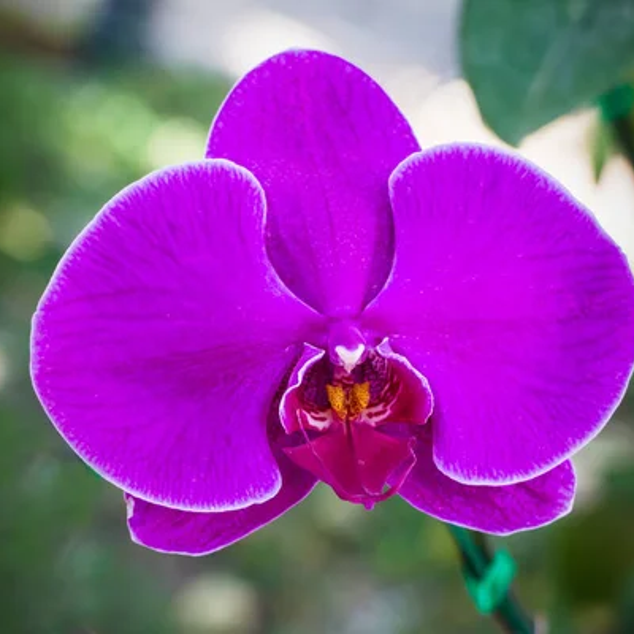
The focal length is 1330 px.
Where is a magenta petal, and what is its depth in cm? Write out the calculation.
Pixel: (171, 341)
Endpoints: (171, 506), (175, 170)
Size in the image = √((175 − 171)² + (506 − 170)²) = 336 px
Real size ≈ 5.4 cm
Distance = focal length × real size / size in the image = 1330 × 5.4 / 336 = 21.4 cm
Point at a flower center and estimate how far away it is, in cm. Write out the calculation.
Pixel: (355, 419)
Endpoints: (343, 346), (368, 507)
Size in the image = √((368 − 343)² + (507 − 346)²) = 163 px
Real size ≈ 2.7 cm
Distance = focal length × real size / size in the image = 1330 × 2.7 / 163 = 22.0 cm
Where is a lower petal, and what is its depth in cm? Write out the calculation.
Pixel: (211, 523)
Endpoints: (132, 538), (311, 490)
Size in the image = √((311 − 132)² + (538 − 490)²) = 185 px
Real size ≈ 3.1 cm
Distance = focal length × real size / size in the image = 1330 × 3.1 / 185 = 22.3 cm
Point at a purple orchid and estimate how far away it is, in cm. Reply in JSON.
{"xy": [336, 322], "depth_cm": 22.5}
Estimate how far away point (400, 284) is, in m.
0.222
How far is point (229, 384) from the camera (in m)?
0.224
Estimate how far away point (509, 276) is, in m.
0.215
